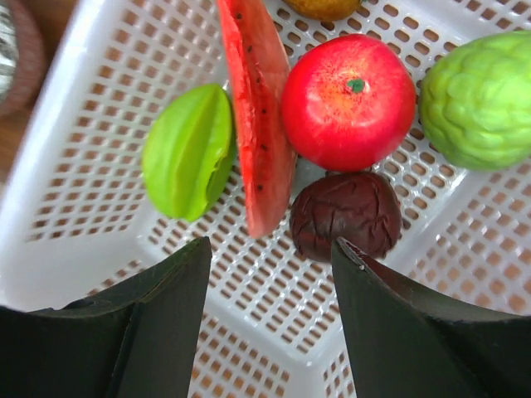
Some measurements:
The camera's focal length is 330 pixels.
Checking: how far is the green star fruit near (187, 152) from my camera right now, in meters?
0.206 meters from the camera.
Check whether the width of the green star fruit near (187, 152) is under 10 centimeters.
yes
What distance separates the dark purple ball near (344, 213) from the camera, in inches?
That's 7.3 inches.
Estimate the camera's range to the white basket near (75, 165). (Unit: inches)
Maybe 7.7 inches.
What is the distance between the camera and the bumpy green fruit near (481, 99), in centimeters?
The camera is 15.2 centimeters from the bumpy green fruit near (481, 99).
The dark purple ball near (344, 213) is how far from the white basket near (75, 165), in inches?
It comes to 6.4 inches.
